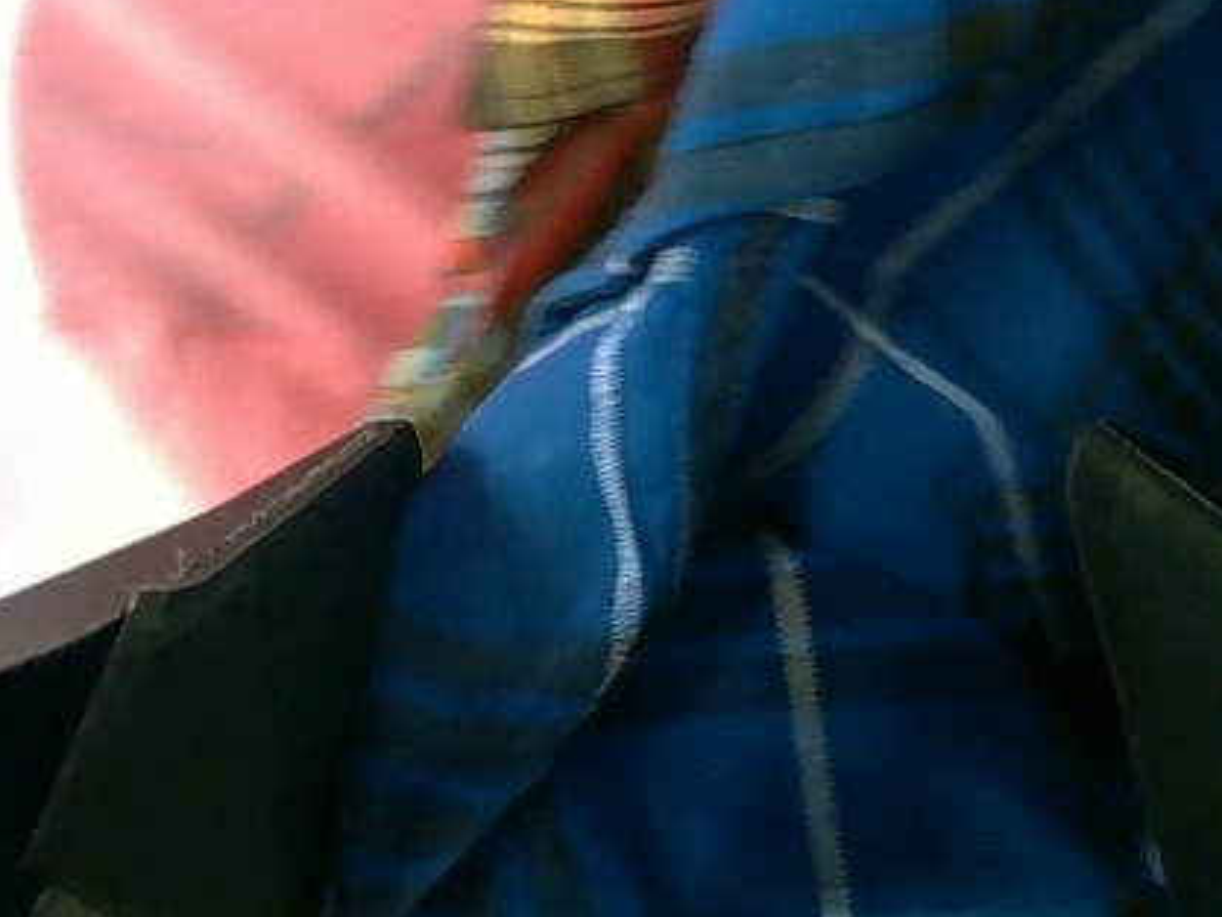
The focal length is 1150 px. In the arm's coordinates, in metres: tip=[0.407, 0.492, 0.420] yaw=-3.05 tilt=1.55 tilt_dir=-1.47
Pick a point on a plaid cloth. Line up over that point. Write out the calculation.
Plaid cloth: at (1147, 48)
Spot straight below the gripper: (739, 452)
Offset right in the picture ~ 0.062 m
Offset up in the picture ~ 0.039 m
Picture right, in the arm's axes = (cos(yaw), sin(yaw)) = (cos(-3.05), sin(-3.05)) = (-0.996, -0.091)
Picture up, in the arm's axes = (-sin(yaw), cos(yaw)) = (0.091, -0.996)
Move = offset right * picture right + offset up * picture up = 0.062 * (-0.996, -0.091) + 0.039 * (0.091, -0.996) = (-0.058, -0.044) m
Target = tip + move = (0.407, 0.492) + (-0.058, -0.044) = (0.349, 0.448) m
Distance to move = sqrt((-0.058)**2 + (-0.044)**2) = 0.073 m
Lined up before moving (within 0.02 m)? 0.073 >= 0.02, so no
